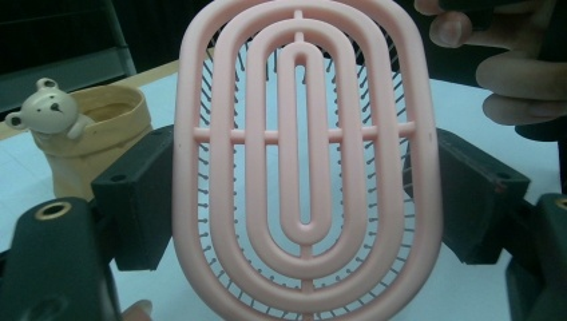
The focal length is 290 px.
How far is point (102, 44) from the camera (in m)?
1.527
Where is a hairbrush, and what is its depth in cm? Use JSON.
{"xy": [308, 232], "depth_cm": 7.5}
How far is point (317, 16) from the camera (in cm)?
9.1
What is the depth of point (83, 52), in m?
1.482
